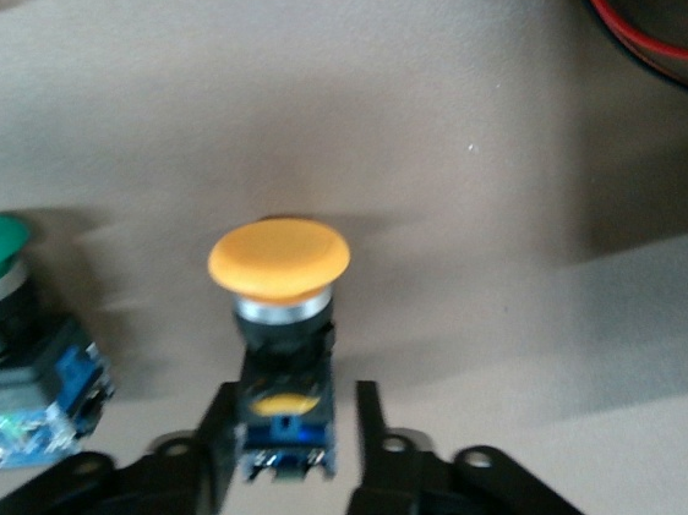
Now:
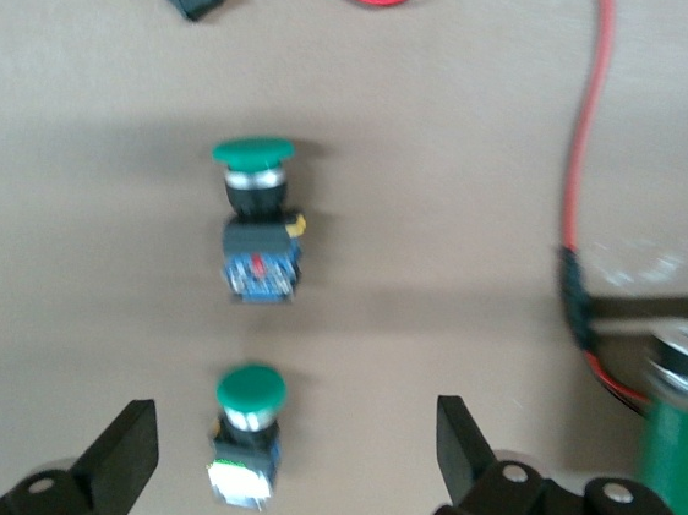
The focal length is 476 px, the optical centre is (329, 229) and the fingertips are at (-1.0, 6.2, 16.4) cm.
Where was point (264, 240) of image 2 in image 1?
out of view
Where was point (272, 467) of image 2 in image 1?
[69, 395]
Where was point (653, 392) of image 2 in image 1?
out of view
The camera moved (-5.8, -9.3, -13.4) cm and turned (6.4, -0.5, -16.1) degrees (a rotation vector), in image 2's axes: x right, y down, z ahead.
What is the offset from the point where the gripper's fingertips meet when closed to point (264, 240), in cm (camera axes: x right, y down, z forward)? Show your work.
Same point in image 1: out of view, so can't triangulate
Depth ~ 22.6 cm
Right of the camera = (x - centre x) * depth / focal length = (264 - 329) * 22.6 / 476 = -3.1 cm
Down from the camera = (y - centre y) * depth / focal length = (240 - 229) * 22.6 / 476 = 0.5 cm
From the fingertips = (right, down, depth) - fingertips = (-3.1, 0.5, 22.6) - (-1.0, 6.2, 16.4) = (-2.1, -5.7, 6.2) cm
Is that point where the fingertips would close? no
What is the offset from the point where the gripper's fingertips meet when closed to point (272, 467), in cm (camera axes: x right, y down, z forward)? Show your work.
Same point in image 1: (69, 395)
Lens distortion: small
Without the rotation = (69, 395) rotated by (-6.4, 0.5, 16.1) degrees = (20, 373)
Disparity in x = 20 - 272 = -252 px
Pixels from centre = 20 - 329 = -309 px
Depth = (focal length * move right - pixels from centre * move ahead) / disparity = (476 * (-5.8) - (-309) * (-13.4)) / (-252) = (-2760.8 - 4140.6) / (-252) = -6901.4 / (-252) = 27.4 cm
Right of the camera ~ -3.3 cm
Down from the camera ~ 13.9 cm
From the fingertips = (right, down, depth) - fingertips = (-3.3, 13.9, 27.4) - (-1.0, 6.2, 16.4) = (-2.3, 7.7, 11.0) cm
Is that point where the fingertips would close? no
